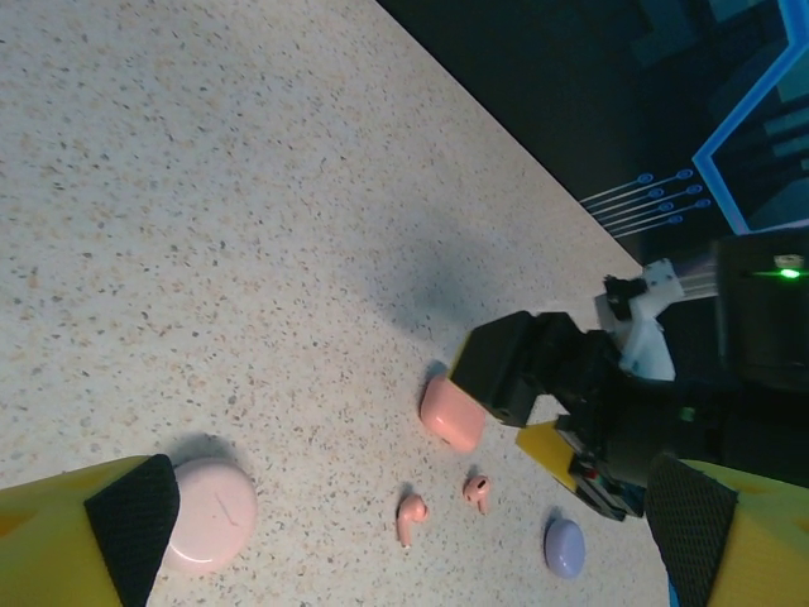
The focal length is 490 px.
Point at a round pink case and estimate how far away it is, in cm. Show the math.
Location: (209, 512)
Endpoints: (207, 571), (219, 458)
Apparent span = √((219 - 207)² + (571 - 458)²) = 114 px
Physical span ≈ 4.8 cm
Depth = focal length · physical span / apparent span = 490 · 4.8 / 114 = 20.6 cm
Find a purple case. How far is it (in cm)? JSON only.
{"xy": [564, 546], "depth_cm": 42.9}
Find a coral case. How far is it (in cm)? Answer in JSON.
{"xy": [451, 414], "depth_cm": 35.2}
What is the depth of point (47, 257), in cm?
20.9
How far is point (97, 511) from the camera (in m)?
0.072
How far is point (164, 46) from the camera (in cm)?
26.7
